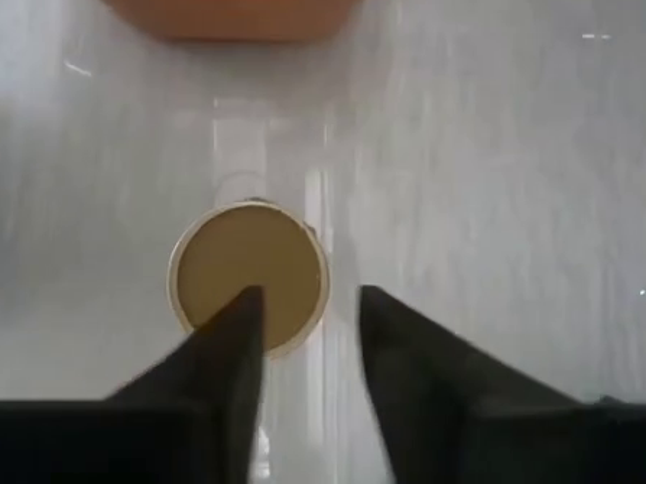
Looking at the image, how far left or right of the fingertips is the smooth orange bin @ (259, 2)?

Left: 1.7 centimeters.

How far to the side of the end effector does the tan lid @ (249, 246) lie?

Left: 1.9 centimeters.

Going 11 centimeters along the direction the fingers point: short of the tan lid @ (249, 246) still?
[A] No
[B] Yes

A

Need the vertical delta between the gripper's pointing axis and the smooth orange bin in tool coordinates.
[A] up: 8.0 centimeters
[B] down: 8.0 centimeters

A

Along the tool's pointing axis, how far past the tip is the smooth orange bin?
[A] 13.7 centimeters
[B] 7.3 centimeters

A

